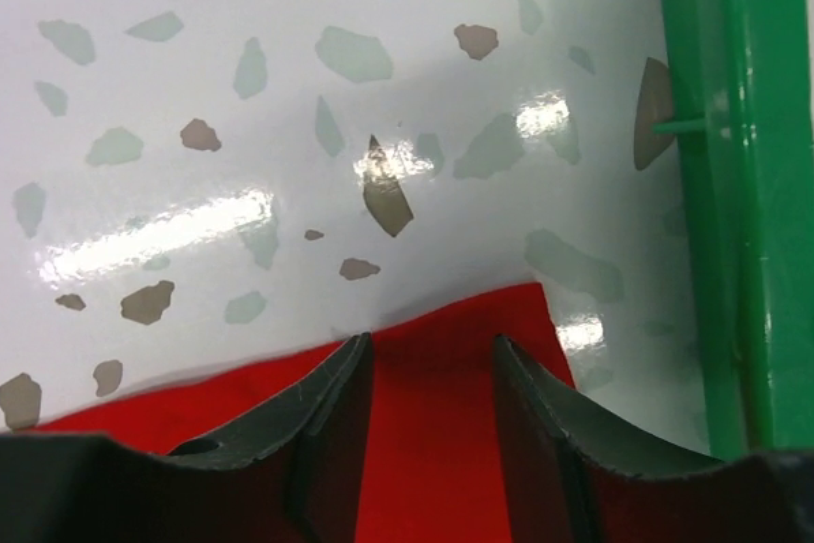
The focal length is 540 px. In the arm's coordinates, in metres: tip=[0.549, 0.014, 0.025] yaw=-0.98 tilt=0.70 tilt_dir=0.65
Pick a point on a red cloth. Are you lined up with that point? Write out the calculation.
Red cloth: at (434, 542)
Where the gripper would land if lowered vertically: (431, 341)
Error right in the picture ≈ 0.001 m
Error up in the picture ≈ -0.069 m
Picture right, in the arm's axes = (cos(yaw), sin(yaw)) = (cos(-0.98), sin(-0.98)) = (0.557, -0.830)
Picture up, in the arm's axes = (-sin(yaw), cos(yaw)) = (0.830, 0.557)
Move = error right × picture right + error up × picture up = 0.001 × (0.557, -0.830) + (-0.069) × (0.830, 0.557) = (-0.057, -0.039) m
Goal = tip + move = (0.549, 0.014) + (-0.057, -0.039) = (0.492, -0.025) m
Distance to move = √((-0.057)² + (-0.039)²) = 0.069 m
Lined up (within 0.02 m)? 0.069 ≥ 0.02, so no
